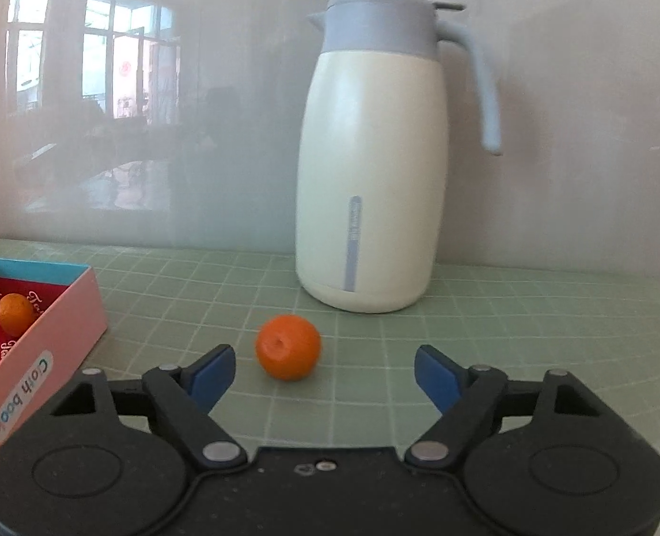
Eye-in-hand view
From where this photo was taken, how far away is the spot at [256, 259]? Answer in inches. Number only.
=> 15.0
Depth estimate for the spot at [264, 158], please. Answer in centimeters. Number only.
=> 37.8
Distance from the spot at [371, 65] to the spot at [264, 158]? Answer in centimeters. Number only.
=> 18.7
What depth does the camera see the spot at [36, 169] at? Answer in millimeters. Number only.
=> 393
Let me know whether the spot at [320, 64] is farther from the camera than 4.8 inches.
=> Yep.
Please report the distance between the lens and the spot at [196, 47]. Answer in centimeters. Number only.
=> 32.4
